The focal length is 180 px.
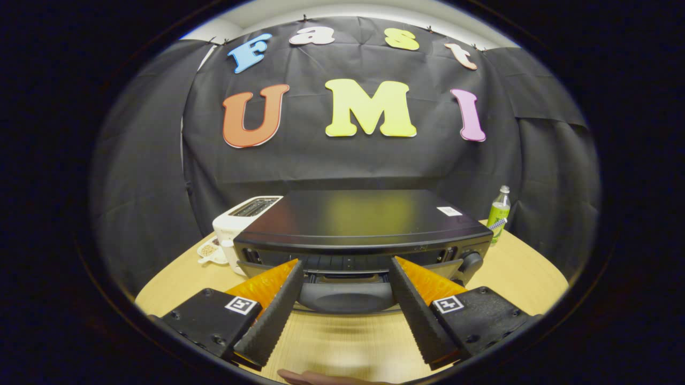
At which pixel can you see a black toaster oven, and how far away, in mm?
(364,224), 207 mm

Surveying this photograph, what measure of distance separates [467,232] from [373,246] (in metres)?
0.116

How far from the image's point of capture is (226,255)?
280mm

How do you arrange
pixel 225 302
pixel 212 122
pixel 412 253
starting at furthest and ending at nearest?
pixel 212 122, pixel 412 253, pixel 225 302

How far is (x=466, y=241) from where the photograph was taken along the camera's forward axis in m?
0.161

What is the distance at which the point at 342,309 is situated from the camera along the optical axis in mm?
123

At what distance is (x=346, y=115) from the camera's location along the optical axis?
57.1 cm

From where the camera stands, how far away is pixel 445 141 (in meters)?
0.577

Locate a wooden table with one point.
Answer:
(524, 272)

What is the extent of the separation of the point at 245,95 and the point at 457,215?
2.867 ft

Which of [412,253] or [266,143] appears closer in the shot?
[412,253]

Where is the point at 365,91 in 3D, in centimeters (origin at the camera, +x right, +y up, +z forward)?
(7.5, 49.4, 56.6)

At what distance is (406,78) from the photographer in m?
0.558

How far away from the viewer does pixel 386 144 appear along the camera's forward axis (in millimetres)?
584

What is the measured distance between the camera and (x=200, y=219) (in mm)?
628

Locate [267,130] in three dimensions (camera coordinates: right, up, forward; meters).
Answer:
(-0.300, 0.301, 0.563)

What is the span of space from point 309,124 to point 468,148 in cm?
65.3

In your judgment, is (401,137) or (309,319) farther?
(401,137)

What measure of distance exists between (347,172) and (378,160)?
0.391ft
